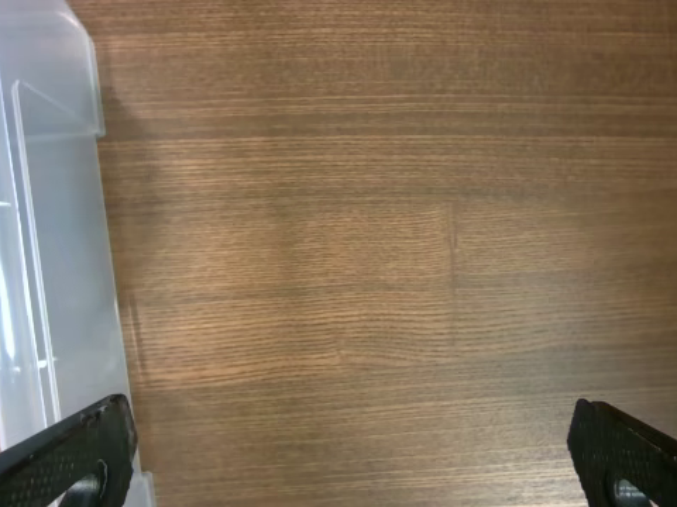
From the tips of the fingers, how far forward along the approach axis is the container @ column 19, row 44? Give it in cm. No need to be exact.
11
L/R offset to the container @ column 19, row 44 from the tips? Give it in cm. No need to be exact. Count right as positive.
-13
